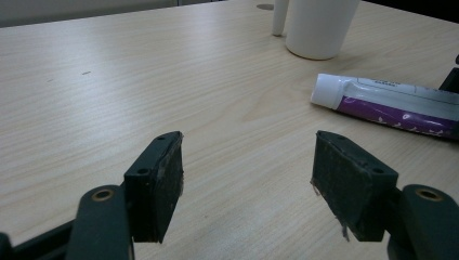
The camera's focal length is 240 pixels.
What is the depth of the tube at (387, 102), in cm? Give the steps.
Physical size ≈ 3.5 cm
Edge pixels: (383, 124), (391, 82)
Size in the image = √((391 - 383)² + (124 - 82)²) = 43 px
Depth = focal length × physical size / size in the image = 240 × 3.5 / 43 = 19.5 cm
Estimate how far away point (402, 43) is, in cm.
35.5
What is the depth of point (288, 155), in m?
0.17
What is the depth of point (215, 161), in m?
0.16
